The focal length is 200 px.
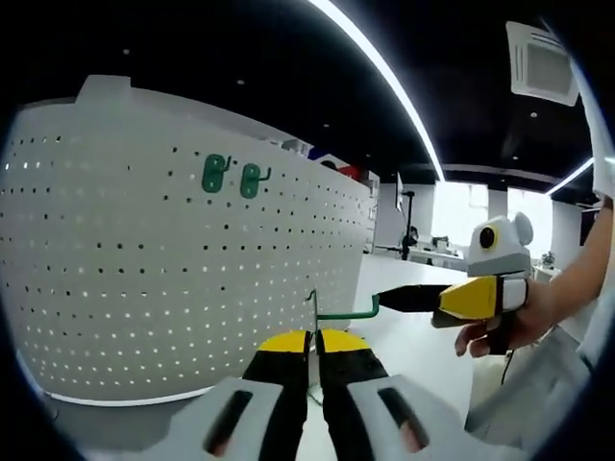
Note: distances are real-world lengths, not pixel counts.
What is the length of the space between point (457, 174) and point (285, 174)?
5.72m

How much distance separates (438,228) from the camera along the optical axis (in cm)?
465.6

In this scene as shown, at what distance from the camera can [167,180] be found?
6.59 inches

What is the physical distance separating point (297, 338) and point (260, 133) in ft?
10.64

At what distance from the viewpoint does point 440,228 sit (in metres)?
4.61

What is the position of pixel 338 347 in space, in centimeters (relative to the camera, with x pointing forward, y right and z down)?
(8.0, 1.3, 5.0)

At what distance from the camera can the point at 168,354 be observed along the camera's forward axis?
175 millimetres

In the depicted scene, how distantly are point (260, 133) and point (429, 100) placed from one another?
8.538 ft

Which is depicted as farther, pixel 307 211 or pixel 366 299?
pixel 366 299

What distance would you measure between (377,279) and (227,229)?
97.9 cm

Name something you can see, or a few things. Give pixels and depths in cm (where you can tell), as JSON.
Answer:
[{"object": "green hook", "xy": [341, 316]}, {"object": "white pegboard", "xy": [143, 259], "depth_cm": 15.7}]

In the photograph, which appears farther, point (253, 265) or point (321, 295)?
point (321, 295)

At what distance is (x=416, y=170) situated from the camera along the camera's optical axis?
4.79 m

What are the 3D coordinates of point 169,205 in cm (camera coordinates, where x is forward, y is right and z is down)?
(17.4, -14.6, -3.1)

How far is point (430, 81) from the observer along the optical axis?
1.66 meters

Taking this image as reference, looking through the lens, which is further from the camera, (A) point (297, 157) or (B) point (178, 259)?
(A) point (297, 157)

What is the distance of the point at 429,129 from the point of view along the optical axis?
111.33 inches

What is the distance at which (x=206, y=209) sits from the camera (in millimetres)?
206
